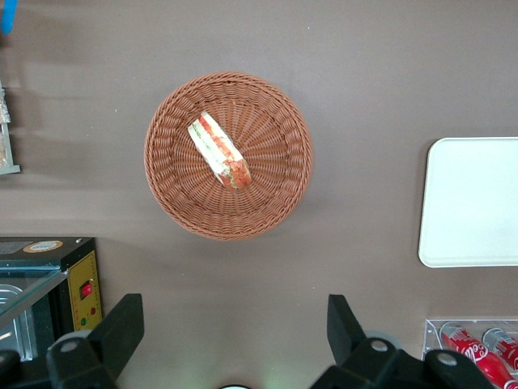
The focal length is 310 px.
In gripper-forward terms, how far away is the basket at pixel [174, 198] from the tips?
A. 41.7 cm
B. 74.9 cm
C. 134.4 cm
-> A. 41.7 cm
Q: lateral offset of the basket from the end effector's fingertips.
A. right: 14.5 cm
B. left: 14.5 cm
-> B. left: 14.5 cm
